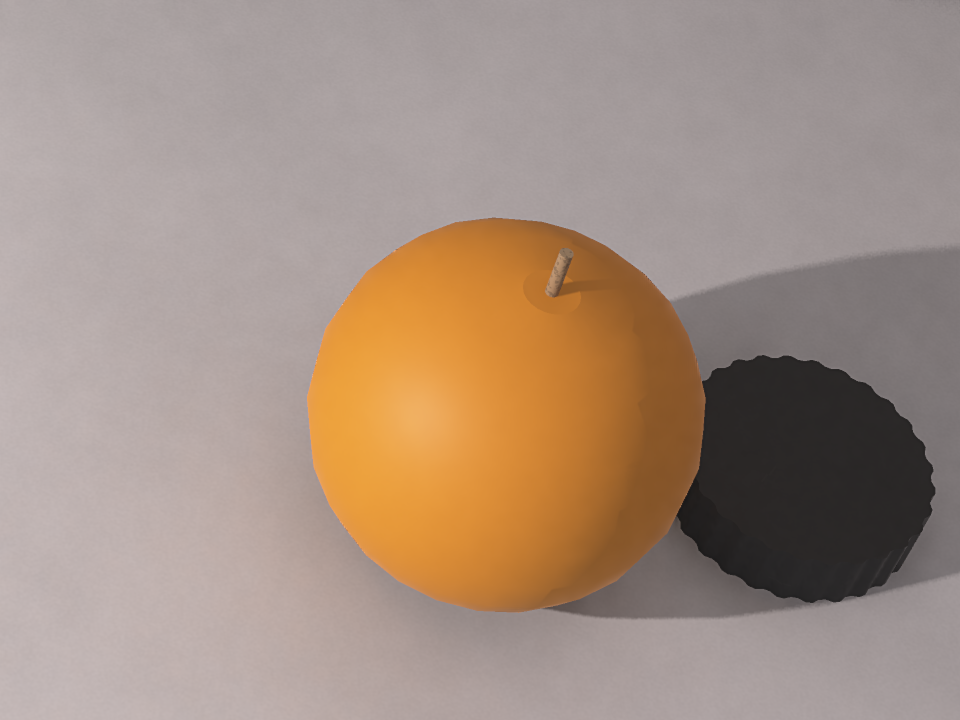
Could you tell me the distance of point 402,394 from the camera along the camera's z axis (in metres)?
0.45

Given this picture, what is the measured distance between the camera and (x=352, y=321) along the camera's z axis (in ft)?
1.53

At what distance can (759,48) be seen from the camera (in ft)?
2.06

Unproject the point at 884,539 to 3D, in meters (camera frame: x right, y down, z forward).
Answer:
(0.080, 0.036, 0.515)

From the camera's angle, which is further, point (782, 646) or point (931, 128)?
point (931, 128)

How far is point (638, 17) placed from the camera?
0.62m

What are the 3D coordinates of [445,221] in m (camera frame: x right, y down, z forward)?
(-0.007, -0.030, 0.563)

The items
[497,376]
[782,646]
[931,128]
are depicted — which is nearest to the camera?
[497,376]

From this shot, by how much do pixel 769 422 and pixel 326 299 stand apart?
95 mm

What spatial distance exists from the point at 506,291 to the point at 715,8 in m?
0.20

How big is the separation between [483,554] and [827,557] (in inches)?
3.33

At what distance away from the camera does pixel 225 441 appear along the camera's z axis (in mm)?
509

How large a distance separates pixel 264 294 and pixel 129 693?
10.4 cm

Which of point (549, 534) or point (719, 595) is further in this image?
point (719, 595)

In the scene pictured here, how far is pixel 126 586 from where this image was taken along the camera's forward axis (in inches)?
18.92

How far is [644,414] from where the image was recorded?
18.00 inches

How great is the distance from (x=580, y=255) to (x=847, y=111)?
17.0 centimetres

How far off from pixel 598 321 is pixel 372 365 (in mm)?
41

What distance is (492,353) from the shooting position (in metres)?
0.45

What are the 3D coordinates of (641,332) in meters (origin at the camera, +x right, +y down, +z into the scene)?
(0.029, -0.005, 0.463)

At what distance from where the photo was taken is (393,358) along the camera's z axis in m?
0.46

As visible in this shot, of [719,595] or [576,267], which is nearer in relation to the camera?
[576,267]

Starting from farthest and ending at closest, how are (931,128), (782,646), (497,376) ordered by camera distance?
(931,128) > (782,646) > (497,376)
